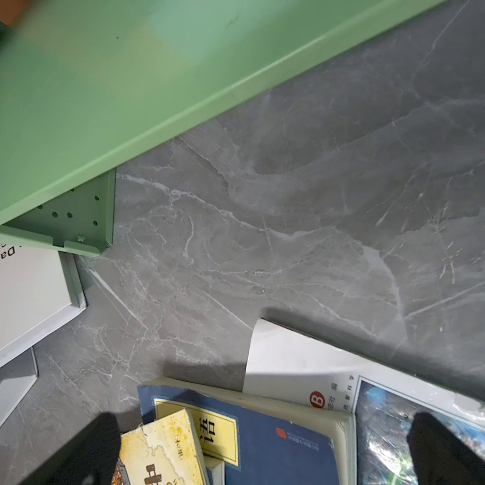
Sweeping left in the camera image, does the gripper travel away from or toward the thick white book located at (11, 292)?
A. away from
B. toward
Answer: B
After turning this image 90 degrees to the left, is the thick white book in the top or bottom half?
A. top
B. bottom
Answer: B
